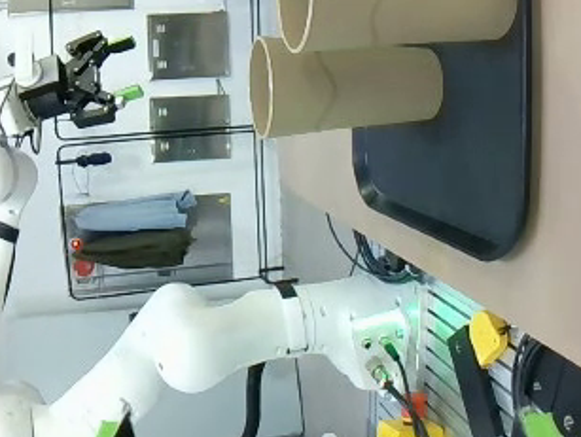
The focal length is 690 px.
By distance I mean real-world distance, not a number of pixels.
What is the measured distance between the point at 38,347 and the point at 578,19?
4442mm

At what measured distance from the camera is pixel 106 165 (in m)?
4.166

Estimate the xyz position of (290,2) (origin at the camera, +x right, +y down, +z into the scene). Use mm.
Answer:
(-1, -155, 478)

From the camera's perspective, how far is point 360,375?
3.382ft

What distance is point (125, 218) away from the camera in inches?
166.03

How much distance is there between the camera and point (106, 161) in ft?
13.654

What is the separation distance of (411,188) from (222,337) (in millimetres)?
431

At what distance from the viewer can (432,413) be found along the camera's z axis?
0.967m

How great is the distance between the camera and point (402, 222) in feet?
2.174

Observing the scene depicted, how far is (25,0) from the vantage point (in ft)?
13.193

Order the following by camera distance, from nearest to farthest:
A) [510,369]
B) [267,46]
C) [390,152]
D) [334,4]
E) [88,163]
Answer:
[334,4], [267,46], [390,152], [510,369], [88,163]

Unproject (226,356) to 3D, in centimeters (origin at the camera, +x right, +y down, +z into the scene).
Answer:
(-9.4, 20.0, 98.4)

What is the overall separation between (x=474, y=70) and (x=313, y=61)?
0.422ft

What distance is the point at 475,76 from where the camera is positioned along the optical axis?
0.529 m

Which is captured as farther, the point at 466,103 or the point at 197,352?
the point at 197,352

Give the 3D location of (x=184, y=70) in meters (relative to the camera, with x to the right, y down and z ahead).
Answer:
(-0.660, -0.919, 4.187)

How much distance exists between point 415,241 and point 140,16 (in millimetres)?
3886

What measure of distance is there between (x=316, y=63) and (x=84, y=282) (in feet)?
13.118

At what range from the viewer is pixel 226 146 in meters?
4.294

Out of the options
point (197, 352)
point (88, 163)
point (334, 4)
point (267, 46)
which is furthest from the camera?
point (88, 163)

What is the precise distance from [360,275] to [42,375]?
3.855m

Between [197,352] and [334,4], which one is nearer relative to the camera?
[334,4]

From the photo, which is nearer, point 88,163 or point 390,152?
point 390,152
